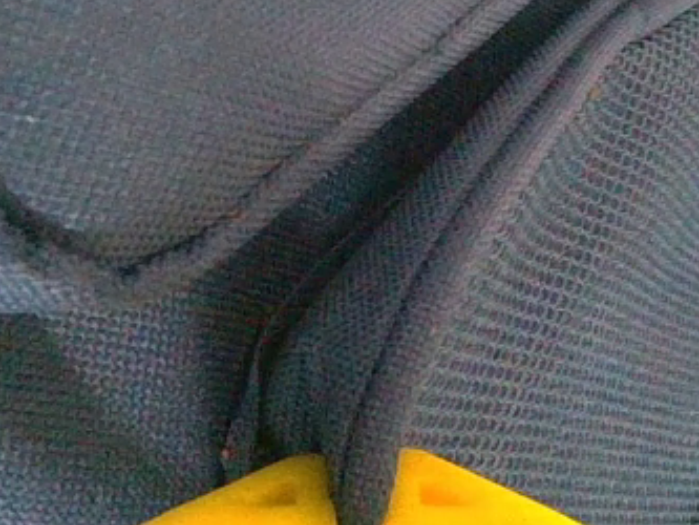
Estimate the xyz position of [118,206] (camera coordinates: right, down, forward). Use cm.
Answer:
(-2.2, -0.5, 7.8)

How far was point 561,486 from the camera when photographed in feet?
0.39

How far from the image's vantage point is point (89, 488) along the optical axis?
0.09m

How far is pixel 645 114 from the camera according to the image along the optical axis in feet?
0.38

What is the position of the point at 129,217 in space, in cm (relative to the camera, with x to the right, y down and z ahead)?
(-2.1, -0.4, 7.9)

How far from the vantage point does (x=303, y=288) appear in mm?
105

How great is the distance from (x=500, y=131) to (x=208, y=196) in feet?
0.12

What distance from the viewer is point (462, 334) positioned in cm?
9.8

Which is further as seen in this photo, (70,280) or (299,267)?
(299,267)

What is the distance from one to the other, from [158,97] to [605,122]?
0.06 meters

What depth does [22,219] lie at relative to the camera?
0.07 m

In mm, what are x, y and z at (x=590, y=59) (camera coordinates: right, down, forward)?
(32, -27, 107)

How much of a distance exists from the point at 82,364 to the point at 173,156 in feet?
0.08

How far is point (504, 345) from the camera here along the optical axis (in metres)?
0.10

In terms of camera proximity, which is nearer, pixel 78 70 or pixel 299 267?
pixel 78 70

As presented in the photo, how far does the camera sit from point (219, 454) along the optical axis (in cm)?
10.2

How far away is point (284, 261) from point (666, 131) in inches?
2.36

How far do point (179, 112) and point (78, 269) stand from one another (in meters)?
0.02

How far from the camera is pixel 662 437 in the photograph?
13.6cm
